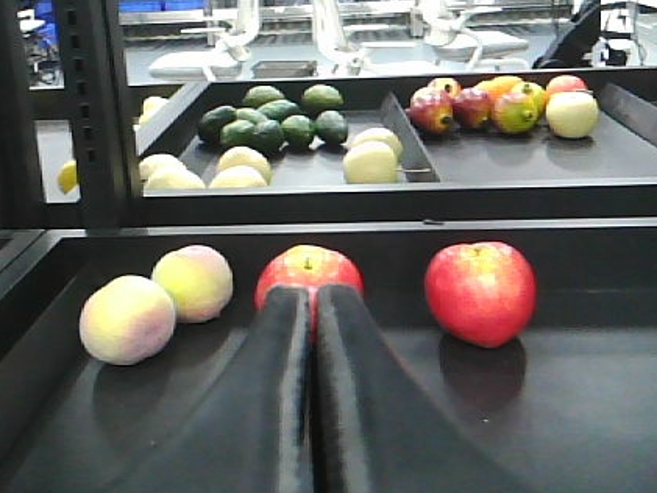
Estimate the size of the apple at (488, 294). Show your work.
True size ≈ 9.5 cm
Endpoints: (426, 294), (536, 294)
Size in the image = 536 − 426 = 110 px
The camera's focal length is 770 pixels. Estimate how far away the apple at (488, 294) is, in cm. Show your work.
Depth = focal length × true size ÷ size in the image = 770 × 9.5 ÷ 110 = 66.5 cm
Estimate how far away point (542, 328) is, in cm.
72.5
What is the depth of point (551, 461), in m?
0.549
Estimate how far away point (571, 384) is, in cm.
63.7
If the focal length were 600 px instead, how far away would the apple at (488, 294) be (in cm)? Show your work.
Depth = focal length × true size ÷ size in the image = 600 × 9.5 ÷ 110 = 51.8 cm
